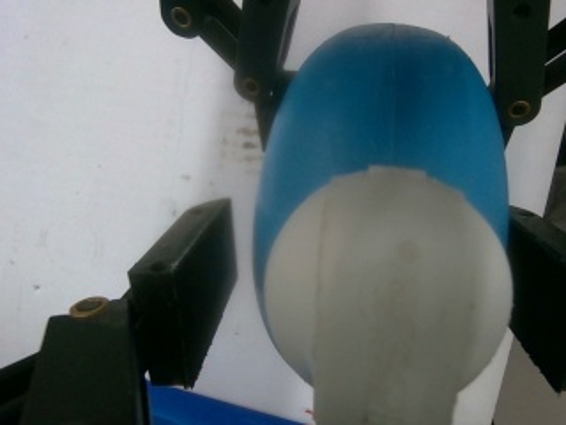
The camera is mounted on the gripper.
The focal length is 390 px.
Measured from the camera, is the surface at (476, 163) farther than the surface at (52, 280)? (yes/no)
no
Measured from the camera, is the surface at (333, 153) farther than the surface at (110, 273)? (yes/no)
no
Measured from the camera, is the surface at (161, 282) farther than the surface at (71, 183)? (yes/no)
no
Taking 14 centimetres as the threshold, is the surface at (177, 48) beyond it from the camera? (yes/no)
yes
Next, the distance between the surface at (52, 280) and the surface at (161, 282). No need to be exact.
approximately 35 centimetres
